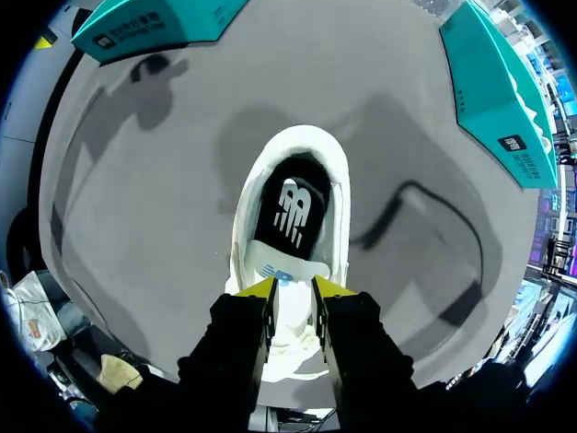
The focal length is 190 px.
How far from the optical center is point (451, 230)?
0.223m

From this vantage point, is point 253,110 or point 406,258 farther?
point 406,258

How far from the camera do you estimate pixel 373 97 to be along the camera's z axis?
0.204m

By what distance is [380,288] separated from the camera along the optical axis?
0.229m

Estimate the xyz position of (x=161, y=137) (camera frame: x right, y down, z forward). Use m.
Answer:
(-0.172, -0.102, 0.206)

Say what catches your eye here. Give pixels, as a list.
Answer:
- white shoe tongue [282, 269]
- dark cable [394, 204]
- black insole [291, 215]

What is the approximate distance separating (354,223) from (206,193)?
177 mm

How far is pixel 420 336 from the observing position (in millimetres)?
242

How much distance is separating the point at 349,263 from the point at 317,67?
0.836 feet

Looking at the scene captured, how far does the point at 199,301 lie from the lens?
22.6 cm

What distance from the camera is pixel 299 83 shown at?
0.202 metres

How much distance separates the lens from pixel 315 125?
0.208 m

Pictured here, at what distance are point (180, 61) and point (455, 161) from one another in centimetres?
45.8

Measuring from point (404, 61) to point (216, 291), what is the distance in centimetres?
44.2

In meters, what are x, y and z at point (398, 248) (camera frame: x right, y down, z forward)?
(0.142, 0.043, 0.224)

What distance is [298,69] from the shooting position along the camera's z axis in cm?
20.0

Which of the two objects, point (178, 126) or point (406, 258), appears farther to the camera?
point (406, 258)

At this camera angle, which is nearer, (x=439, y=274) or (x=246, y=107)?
(x=246, y=107)
